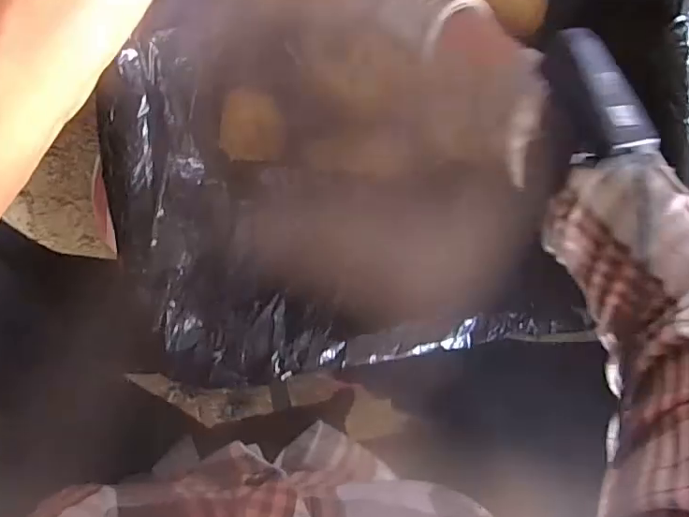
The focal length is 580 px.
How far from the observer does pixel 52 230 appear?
53.9cm

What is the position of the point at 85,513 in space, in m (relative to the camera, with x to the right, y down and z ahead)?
(-0.098, 0.105, 0.197)

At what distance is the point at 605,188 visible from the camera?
27.3 centimetres

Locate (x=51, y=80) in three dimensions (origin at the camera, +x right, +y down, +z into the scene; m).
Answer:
(-0.060, -0.037, 0.104)

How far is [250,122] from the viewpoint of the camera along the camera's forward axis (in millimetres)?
492

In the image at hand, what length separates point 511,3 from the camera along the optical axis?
407 mm

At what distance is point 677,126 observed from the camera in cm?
32.5

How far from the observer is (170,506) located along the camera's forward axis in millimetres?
211

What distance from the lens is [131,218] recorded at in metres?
0.27

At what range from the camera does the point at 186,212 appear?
0.29m

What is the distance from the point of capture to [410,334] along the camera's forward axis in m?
0.32
